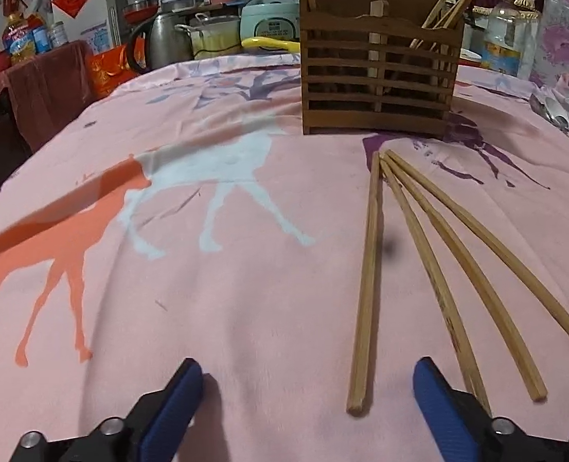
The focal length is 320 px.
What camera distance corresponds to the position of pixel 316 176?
223 mm

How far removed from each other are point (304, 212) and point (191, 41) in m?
0.943

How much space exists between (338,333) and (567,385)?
117 millimetres

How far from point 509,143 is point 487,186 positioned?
0.433ft

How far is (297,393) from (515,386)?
0.310 feet

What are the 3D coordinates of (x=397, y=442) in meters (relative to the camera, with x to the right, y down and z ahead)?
(0.039, 0.073, 0.088)

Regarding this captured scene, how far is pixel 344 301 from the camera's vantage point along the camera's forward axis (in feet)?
0.455

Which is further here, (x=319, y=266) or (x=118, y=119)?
(x=118, y=119)

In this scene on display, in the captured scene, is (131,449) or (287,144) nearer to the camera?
(131,449)

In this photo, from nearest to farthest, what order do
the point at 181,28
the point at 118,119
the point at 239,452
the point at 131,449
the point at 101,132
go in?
the point at 131,449
the point at 239,452
the point at 101,132
the point at 118,119
the point at 181,28

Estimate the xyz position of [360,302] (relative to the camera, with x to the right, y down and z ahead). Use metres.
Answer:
(0.034, 0.032, 0.138)

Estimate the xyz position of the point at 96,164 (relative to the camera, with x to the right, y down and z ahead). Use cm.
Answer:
(-19.2, -7.4, 27.9)

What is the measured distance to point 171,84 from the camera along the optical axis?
525 mm

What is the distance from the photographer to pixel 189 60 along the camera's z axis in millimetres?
887

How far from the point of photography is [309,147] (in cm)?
25.8

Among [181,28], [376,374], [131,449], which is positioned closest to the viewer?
[131,449]

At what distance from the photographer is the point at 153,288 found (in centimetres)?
15.0

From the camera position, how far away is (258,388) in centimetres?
10.9

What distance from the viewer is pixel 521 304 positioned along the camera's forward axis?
0.127m

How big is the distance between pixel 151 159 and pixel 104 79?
197.0 cm

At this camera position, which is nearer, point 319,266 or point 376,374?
point 376,374

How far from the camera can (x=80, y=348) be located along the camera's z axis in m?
0.123

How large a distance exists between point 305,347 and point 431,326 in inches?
2.26
